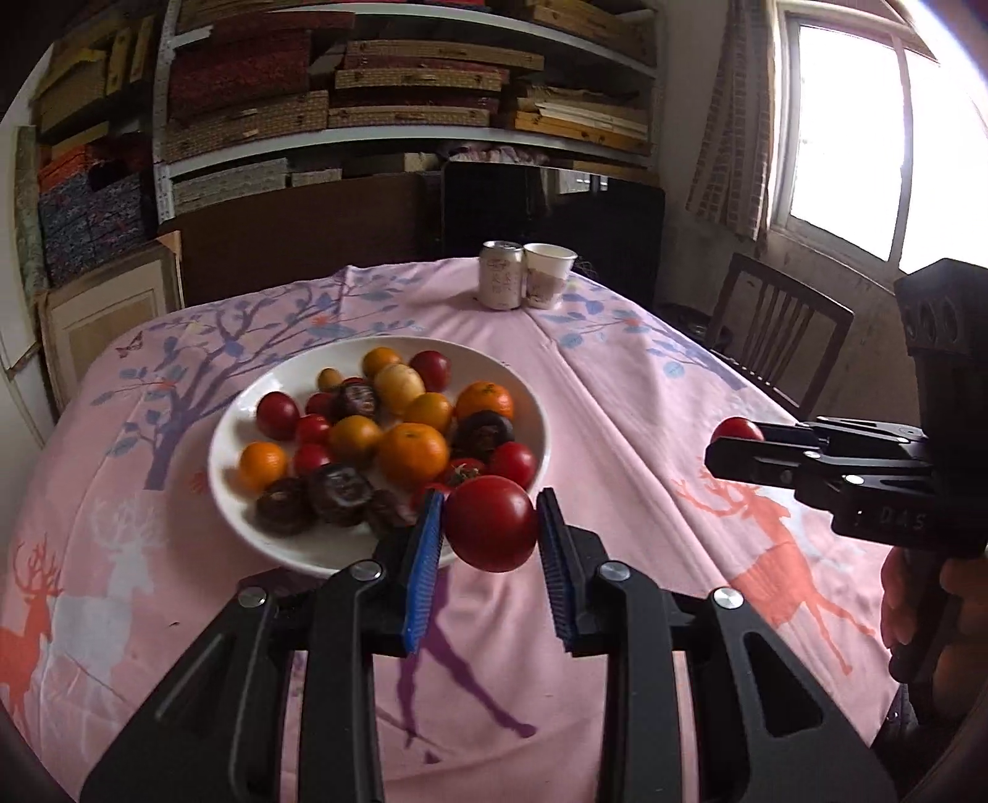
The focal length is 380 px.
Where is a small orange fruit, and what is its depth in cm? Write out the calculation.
Position in the image: (413, 453)
Edge pixels: (381, 469), (443, 438)
Size in pixels = sqrt((443 - 381)^2 + (469 - 438)^2) = 69 px
Real size ≈ 4.6 cm
Depth = focal length * real size / size in pixels = 380 * 4.6 / 69 = 25.3 cm
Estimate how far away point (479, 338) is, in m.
0.451
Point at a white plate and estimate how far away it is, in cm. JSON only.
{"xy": [324, 550], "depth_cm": 20.3}
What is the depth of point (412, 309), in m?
0.507
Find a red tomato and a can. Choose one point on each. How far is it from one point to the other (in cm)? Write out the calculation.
Red tomato: at (488, 517), depth ≈ 11.0 cm
Can: at (499, 291), depth ≈ 50.9 cm
Difference in the image plane ≈ 19.3 cm
Depth difference = 50.9 - 11.0 = 39.9 cm
Distance = sqrt(difference in the image plane^2 + depth difference^2) = sqrt(19.3^2 + 39.9^2) = 44.3 cm
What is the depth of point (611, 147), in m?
1.196
